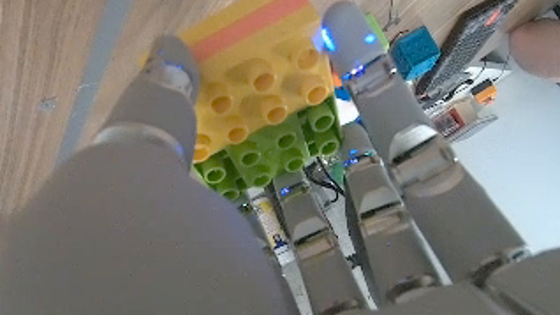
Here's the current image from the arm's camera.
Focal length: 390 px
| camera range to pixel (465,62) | 100 cm |
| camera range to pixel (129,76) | 36 cm |
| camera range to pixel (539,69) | 102 cm |
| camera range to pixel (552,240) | 191 cm |
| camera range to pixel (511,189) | 201 cm |
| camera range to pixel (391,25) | 67 cm |
